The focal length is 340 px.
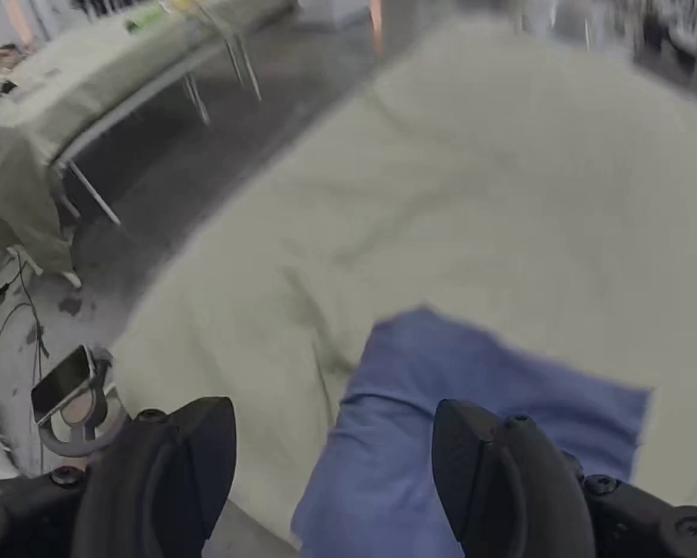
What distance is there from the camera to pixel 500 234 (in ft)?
1.01

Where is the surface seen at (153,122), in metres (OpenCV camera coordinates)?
(-1.035, -0.817, 1.473)

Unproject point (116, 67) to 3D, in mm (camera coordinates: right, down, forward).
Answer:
(-572, -514, 593)

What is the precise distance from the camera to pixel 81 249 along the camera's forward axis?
104.0cm

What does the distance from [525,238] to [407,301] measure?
14.2cm

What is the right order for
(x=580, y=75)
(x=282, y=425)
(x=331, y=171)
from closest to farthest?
1. (x=282, y=425)
2. (x=331, y=171)
3. (x=580, y=75)

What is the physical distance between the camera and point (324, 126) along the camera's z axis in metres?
0.44

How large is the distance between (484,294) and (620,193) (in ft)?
0.88

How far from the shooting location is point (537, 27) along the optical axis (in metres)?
2.19

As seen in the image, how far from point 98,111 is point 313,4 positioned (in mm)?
2023

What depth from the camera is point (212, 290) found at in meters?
0.30

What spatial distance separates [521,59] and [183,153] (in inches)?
51.42

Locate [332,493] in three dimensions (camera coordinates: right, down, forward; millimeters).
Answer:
(-8, 132, 183)

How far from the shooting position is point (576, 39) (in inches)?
81.38

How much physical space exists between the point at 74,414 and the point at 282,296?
43.6 centimetres

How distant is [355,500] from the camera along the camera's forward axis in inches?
7.05

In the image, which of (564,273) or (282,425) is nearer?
(282,425)

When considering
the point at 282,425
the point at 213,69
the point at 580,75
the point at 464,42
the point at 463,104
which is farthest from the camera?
the point at 213,69

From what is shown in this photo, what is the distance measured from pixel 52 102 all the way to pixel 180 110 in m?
1.15

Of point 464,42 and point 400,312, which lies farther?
point 464,42

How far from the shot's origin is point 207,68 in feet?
5.92

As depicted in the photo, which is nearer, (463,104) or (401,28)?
(463,104)

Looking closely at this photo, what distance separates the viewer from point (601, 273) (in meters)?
0.28
